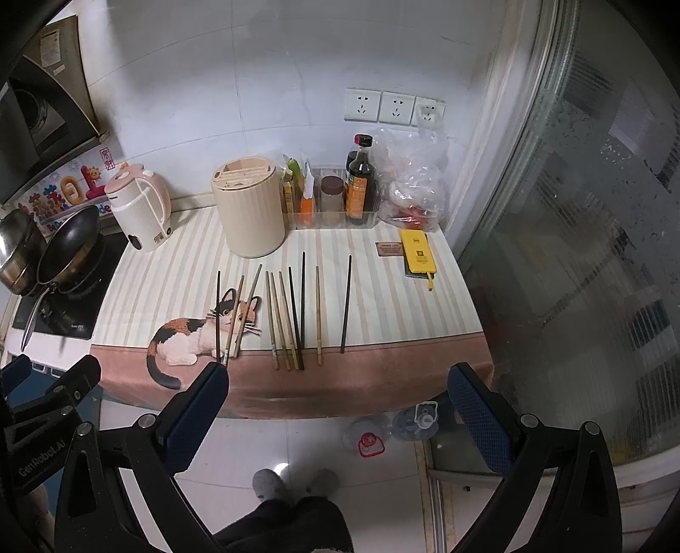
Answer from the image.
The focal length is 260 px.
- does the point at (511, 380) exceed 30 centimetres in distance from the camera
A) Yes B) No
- A
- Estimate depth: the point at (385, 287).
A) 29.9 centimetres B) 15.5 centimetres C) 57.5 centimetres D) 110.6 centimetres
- C
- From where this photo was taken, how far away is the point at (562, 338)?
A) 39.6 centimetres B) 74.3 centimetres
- A
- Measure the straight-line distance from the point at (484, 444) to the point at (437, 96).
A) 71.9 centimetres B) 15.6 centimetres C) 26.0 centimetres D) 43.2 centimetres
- A
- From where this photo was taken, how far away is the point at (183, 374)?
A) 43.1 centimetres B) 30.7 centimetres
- A
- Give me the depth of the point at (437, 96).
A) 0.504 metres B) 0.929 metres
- A
